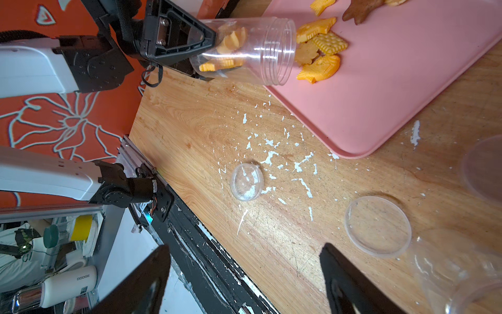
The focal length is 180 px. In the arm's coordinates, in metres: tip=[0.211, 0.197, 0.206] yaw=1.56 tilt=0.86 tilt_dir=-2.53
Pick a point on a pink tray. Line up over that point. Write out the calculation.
Pink tray: at (417, 43)
Going straight down, the gripper lands at: (323, 215)
Gap right in the image ≈ 0.125 m
Gap up in the image ≈ 0.197 m
Image right, in the arm's axes = (cos(yaw), sin(yaw)) = (cos(1.56), sin(1.56)) = (0.011, 1.000)
Image up, in the arm's axes = (-sin(yaw), cos(yaw)) = (-1.000, 0.011)
Move = gap right × image right + gap up × image up = 0.125 × (0.011, 1.000) + 0.197 × (-1.000, 0.011) = (-0.196, 0.127) m
Target = tip + move = (0.211, 0.197) + (-0.196, 0.127) = (0.015, 0.324) m
Distance to move = √((-0.196)² + 0.127²) = 0.234 m
Lined up before the move (within 0.02 m)? 0.234 ≥ 0.02, so no
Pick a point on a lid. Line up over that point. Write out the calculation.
Lid: at (377, 224)
Going straight down, the gripper lands at: (323, 215)
Gap right in the image ≈ 0.061 m
Gap up in the image ≈ -0.005 m
Image right, in the arm's axes = (cos(yaw), sin(yaw)) = (cos(1.56), sin(1.56)) = (0.011, 1.000)
Image up, in the arm's axes = (-sin(yaw), cos(yaw)) = (-1.000, 0.011)
Move = gap right × image right + gap up × image up = 0.061 × (0.011, 1.000) + (-0.005) × (-1.000, 0.011) = (0.006, 0.061) m
Target = tip + move = (0.211, 0.197) + (0.006, 0.061) = (0.217, 0.258) m
Distance to move = √(0.006² + 0.061²) = 0.061 m
Lined up before the move (within 0.02 m)? 0.061 ≥ 0.02, so no
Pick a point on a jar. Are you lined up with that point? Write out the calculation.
Jar: at (251, 56)
Going straight down, the gripper lands at: (323, 215)
Gap right in the image ≈ -0.035 m
Gap up in the image ≈ 0.169 m
Image right, in the arm's axes = (cos(yaw), sin(yaw)) = (cos(1.56), sin(1.56)) = (0.011, 1.000)
Image up, in the arm's axes = (-sin(yaw), cos(yaw)) = (-1.000, 0.011)
Move = gap right × image right + gap up × image up = -0.035 × (0.011, 1.000) + 0.169 × (-1.000, 0.011) = (-0.169, -0.033) m
Target = tip + move = (0.211, 0.197) + (-0.169, -0.033) = (0.042, 0.164) m
Distance to move = √((-0.169)² + (-0.033)²) = 0.172 m
Lined up (within 0.02 m)? 0.172 ≥ 0.02, so no
